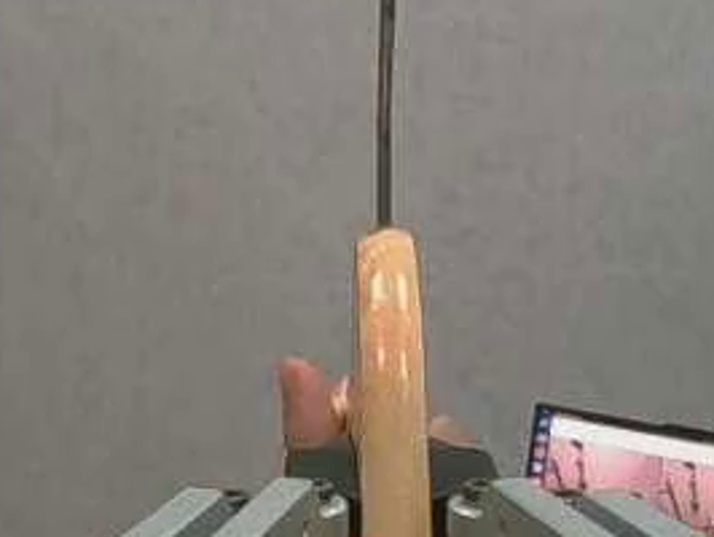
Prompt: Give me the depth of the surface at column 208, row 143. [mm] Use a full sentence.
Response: The estimated depth of the surface at column 208, row 143 from the camera is 1276 millimetres.

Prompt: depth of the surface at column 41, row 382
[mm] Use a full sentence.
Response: The surface at column 41, row 382 sits 1305 millimetres from the camera.

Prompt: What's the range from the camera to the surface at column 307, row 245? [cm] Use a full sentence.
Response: The surface at column 307, row 245 has a depth from the camera of 126.1 centimetres.

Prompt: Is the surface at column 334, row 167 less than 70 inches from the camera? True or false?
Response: true

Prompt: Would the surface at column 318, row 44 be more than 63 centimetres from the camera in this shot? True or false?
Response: true

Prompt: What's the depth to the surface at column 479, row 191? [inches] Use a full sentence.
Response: Along the camera's viewing axis, the surface at column 479, row 191 is 48.6 inches out.

